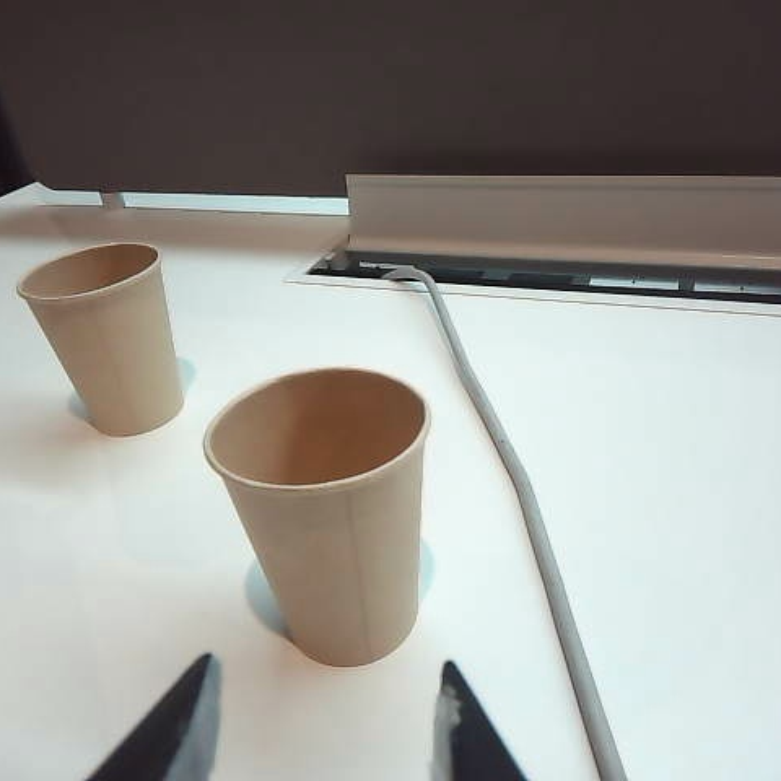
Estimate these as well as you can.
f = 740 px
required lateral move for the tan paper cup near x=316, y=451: left
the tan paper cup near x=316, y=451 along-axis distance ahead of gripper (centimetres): 17.3
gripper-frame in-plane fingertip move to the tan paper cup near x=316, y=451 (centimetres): left by 2.5; down by 9.2
